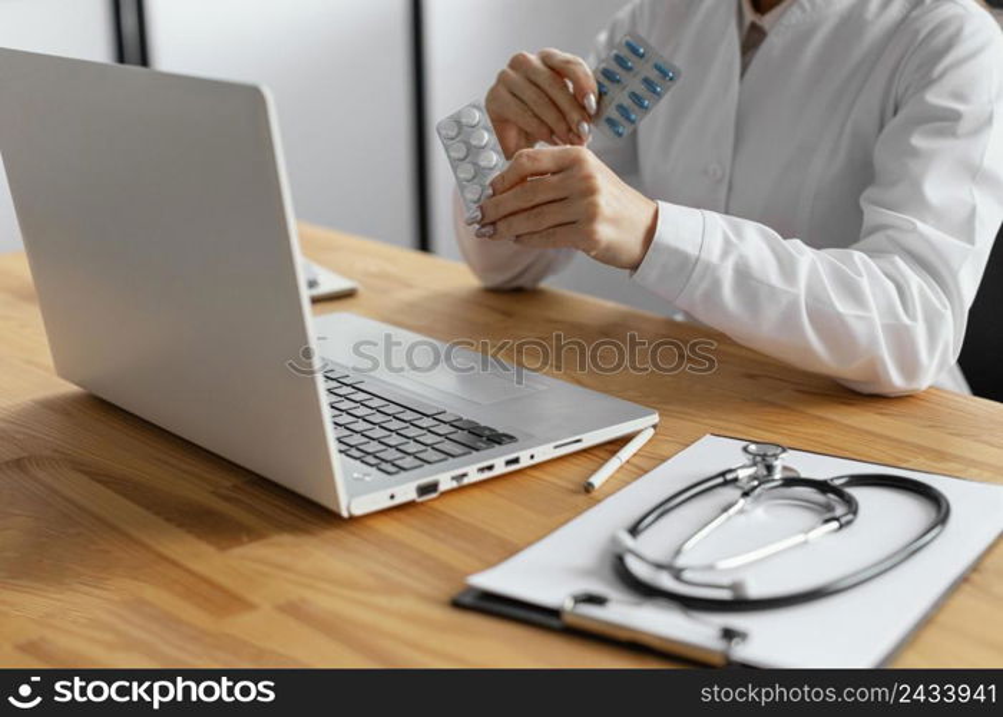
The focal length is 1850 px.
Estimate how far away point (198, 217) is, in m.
1.454
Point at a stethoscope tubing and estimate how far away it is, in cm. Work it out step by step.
Position in the image: (800, 595)
Opposite edges: (616, 570), (946, 521)
Span in pixels = sqrt((946 - 616)^2 + (570 - 521)^2) = 334 px
Actual span: about 24.9 cm
Distance from the camera = focal length * actual span / span in pixels = 1850 * 24.9 / 334 = 137.9 cm
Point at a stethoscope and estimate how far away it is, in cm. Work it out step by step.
Position in the image: (754, 492)
Opposite edges: (616, 564), (943, 495)
Span in pixels = sqrt((943 - 616)^2 + (564 - 495)^2) = 334 px
Actual span: about 25.5 cm
Distance from the camera = focal length * actual span / span in pixels = 1850 * 25.5 / 334 = 141.2 cm
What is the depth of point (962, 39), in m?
1.894
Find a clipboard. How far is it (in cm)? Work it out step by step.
Position in the image: (615, 625)
Opposite edges: (454, 597), (738, 643)
Span in pixels = sqrt((738 - 454)^2 + (643 - 597)^2) = 288 px
Actual span: about 20.1 cm
Distance from the camera = focal length * actual span / span in pixels = 1850 * 20.1 / 288 = 129.1 cm
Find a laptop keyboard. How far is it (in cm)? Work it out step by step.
Position in the image: (400, 428)
Opposite edges: (328, 405), (513, 442)
Span in pixels = sqrt((513 - 328)^2 + (442 - 405)^2) = 189 px
Actual span: about 16.4 cm
Distance from the camera = focal length * actual span / span in pixels = 1850 * 16.4 / 189 = 160.5 cm
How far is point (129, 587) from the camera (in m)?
1.403
